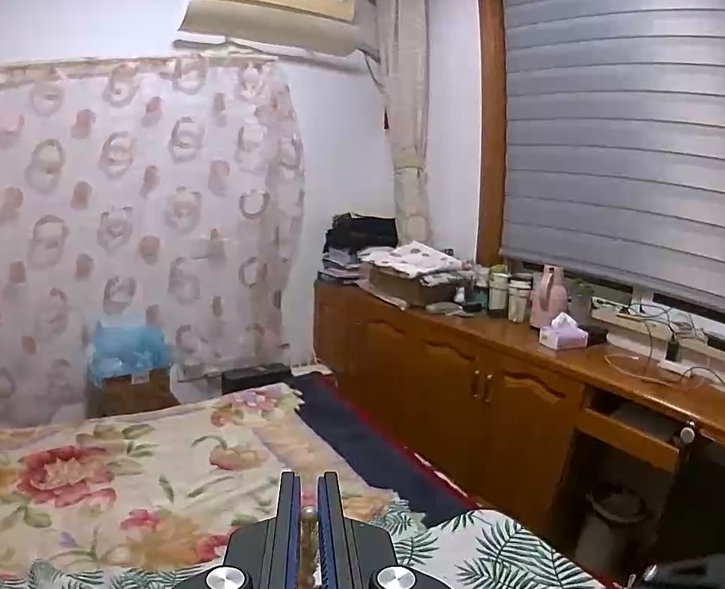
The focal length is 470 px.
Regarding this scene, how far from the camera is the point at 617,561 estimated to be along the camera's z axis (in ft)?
4.35

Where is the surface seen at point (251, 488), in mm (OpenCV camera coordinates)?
(-261, 459, 1030)

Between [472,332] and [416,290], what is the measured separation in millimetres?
330

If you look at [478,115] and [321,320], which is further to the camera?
[321,320]

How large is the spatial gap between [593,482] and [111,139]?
7.751 feet

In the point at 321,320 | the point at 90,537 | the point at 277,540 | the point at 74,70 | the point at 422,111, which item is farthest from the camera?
the point at 321,320

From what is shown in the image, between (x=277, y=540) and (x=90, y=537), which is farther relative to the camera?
(x=90, y=537)

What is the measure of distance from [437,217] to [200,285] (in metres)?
1.19

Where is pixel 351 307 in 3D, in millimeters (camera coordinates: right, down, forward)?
(-51, 60, 2245)

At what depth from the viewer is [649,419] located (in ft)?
3.93

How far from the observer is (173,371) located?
2072mm

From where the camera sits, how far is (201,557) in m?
0.77

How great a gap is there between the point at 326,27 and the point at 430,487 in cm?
212.4

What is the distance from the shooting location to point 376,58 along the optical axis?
2399 millimetres

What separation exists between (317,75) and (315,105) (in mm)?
173

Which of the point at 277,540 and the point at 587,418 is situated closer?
the point at 277,540

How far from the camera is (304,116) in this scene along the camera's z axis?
227.8 centimetres

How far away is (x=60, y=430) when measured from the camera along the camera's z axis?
1.15 metres

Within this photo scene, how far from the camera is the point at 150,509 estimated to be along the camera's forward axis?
897mm

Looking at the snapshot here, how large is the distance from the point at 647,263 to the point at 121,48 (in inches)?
91.05

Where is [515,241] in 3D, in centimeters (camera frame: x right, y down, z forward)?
(68.7, -25.0, 205.0)

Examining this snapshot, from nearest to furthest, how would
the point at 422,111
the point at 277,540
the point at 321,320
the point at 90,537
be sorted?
the point at 277,540 < the point at 90,537 < the point at 422,111 < the point at 321,320

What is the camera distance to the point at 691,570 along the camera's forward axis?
0.611 feet
